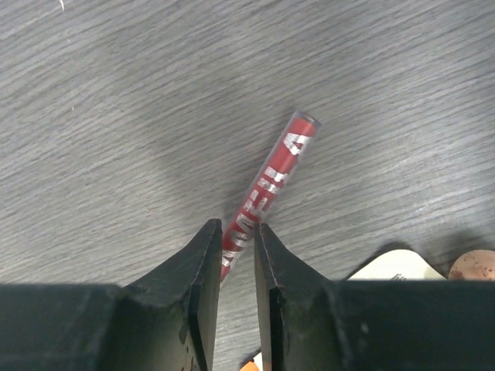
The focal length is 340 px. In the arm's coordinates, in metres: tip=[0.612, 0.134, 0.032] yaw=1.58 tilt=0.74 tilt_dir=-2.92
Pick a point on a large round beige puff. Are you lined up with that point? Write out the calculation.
Large round beige puff: at (483, 264)
Spot straight below the gripper: (236, 230)
Error right in the picture ≈ 0.103 m
Error up in the picture ≈ -0.011 m
Picture right, in the arm's axes = (cos(yaw), sin(yaw)) = (cos(1.58), sin(1.58)) = (-0.009, 1.000)
Picture up, in the arm's axes = (-sin(yaw), cos(yaw)) = (-1.000, -0.009)
Move = error right × picture right + error up × picture up = 0.103 × (-0.009, 1.000) + (-0.011) × (-1.000, -0.009) = (0.010, 0.103) m
Target = tip + move = (0.612, 0.134) + (0.010, 0.103) = (0.622, 0.237) m
Distance to move = √(0.010² + 0.103²) = 0.103 m
Lined up (within 0.02 m)? 0.103 ≥ 0.02, so no
